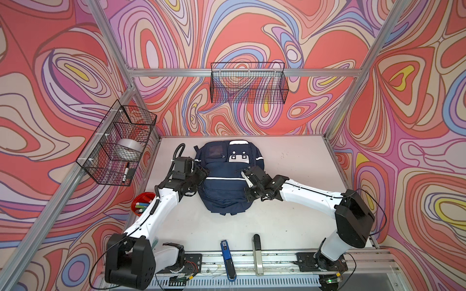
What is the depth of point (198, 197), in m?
0.900
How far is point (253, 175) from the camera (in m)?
0.664
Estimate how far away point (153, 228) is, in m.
0.454
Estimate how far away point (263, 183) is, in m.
0.664
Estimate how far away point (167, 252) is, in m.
0.574
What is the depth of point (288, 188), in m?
0.567
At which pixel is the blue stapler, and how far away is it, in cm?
(226, 254), 74.0 cm
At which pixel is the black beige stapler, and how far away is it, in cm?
(256, 238), 76.2 cm
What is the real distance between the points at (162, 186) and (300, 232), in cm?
65.7
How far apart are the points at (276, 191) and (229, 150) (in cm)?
49.5
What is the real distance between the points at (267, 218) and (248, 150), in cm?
38.2
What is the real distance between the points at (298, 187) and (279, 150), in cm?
58.8
